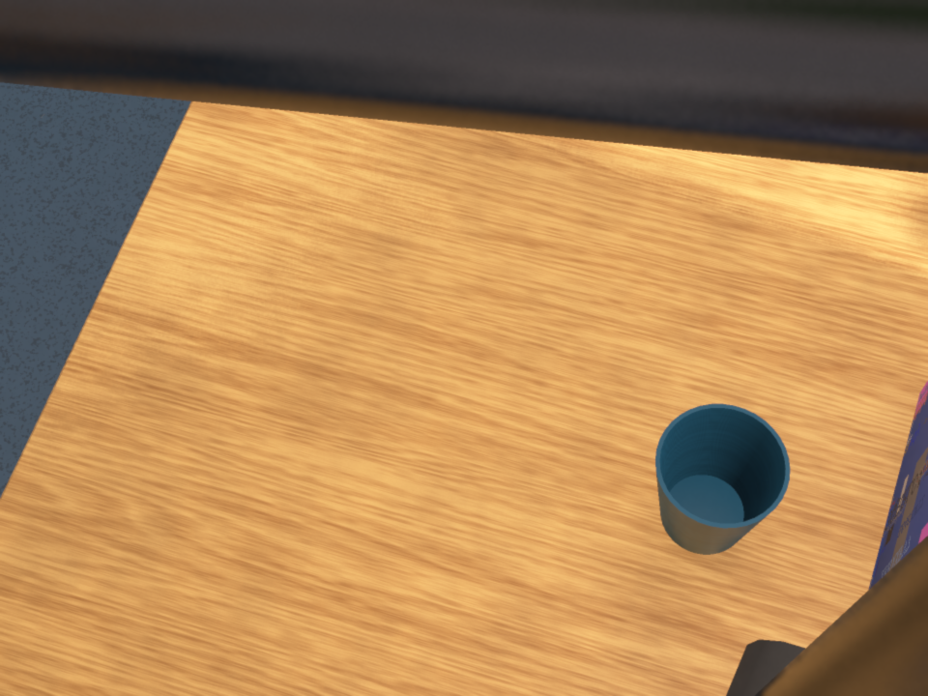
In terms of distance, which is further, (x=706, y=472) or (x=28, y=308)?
(x=28, y=308)

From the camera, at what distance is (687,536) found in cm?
97.1

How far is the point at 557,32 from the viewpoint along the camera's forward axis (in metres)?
0.306

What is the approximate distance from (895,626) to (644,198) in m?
0.645

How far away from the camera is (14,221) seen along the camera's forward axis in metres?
1.939

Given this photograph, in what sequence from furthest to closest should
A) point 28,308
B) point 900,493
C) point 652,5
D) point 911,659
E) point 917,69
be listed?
1. point 28,308
2. point 900,493
3. point 911,659
4. point 652,5
5. point 917,69

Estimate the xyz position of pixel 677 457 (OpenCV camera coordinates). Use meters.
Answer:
(0.147, 0.075, 0.993)

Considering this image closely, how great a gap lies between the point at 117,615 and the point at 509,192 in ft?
1.439

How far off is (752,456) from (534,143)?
33.1 centimetres

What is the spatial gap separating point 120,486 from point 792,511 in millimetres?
478

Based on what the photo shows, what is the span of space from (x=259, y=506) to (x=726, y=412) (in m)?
0.333

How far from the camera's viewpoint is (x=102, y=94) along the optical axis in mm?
2034

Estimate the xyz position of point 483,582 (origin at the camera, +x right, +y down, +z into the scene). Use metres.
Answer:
(0.014, 0.162, 0.997)

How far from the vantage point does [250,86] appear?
361 millimetres

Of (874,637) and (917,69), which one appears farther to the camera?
(874,637)

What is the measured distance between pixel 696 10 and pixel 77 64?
0.179 meters

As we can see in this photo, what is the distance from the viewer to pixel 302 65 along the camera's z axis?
346mm

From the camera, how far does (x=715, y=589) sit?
994 mm

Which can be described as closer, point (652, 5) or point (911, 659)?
point (652, 5)

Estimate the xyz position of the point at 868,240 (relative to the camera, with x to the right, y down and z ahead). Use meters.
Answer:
(0.314, -0.084, 1.120)

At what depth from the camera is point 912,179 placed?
45.09 inches

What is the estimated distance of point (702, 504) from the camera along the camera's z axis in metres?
1.018

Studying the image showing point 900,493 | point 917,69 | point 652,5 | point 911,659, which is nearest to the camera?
point 917,69
